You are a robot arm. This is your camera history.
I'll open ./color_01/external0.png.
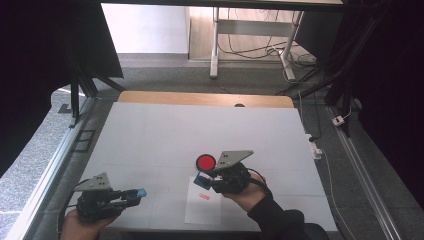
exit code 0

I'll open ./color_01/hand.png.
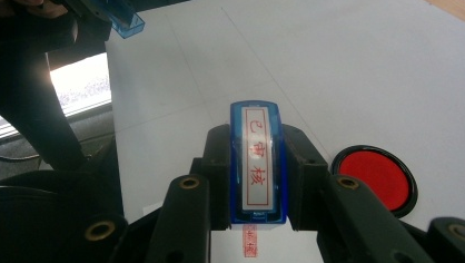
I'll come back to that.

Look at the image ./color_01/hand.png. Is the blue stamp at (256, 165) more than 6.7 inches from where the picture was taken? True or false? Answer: false
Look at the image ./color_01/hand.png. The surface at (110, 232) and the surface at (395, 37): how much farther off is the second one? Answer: approximately 11.1 inches
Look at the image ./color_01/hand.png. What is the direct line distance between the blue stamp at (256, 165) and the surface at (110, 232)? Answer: approximately 1.9 inches
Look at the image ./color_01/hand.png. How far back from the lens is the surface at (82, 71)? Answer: approximately 58.8 inches
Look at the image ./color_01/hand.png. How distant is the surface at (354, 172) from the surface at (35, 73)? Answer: approximately 16.0 inches
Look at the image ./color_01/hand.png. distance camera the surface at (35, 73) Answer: approximately 12.7 inches
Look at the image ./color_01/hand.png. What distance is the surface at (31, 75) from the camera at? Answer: approximately 12.6 inches
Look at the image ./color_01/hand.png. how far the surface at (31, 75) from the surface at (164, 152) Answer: approximately 9.0 inches
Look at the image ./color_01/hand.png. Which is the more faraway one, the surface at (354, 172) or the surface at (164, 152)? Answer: the surface at (164, 152)
